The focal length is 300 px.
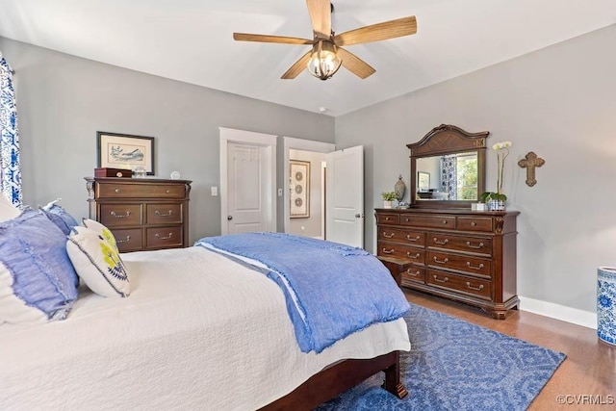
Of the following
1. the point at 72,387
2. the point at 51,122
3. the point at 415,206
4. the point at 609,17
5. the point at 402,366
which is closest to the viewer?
the point at 72,387

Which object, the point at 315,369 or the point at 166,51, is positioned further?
the point at 166,51

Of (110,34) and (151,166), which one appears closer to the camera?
(110,34)

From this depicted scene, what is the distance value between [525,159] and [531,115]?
441mm

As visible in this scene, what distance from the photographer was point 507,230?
9.83 ft

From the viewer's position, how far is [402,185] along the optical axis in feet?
13.6

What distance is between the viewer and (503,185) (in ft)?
10.7

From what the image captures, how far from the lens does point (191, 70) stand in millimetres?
3449

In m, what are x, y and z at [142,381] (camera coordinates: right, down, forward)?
(-0.52, 0.55, 0.94)

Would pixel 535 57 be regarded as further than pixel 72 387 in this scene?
Yes

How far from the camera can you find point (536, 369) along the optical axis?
202 centimetres

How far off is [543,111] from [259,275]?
328 cm

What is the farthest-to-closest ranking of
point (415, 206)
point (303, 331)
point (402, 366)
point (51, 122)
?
point (415, 206) > point (51, 122) > point (402, 366) > point (303, 331)

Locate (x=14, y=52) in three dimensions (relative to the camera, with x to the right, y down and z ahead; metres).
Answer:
(-2.77, -1.45, 2.82)

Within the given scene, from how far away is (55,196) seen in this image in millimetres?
3020

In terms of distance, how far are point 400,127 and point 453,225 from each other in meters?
1.70

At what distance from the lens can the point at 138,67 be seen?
3.38m

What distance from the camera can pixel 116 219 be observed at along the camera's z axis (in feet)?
9.33

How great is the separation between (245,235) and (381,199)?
8.66ft

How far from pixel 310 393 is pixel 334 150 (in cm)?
436

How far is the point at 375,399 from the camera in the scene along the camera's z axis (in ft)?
5.64

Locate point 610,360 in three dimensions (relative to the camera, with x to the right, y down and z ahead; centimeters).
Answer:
(218, 112, 215)

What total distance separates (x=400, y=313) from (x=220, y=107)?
357 cm
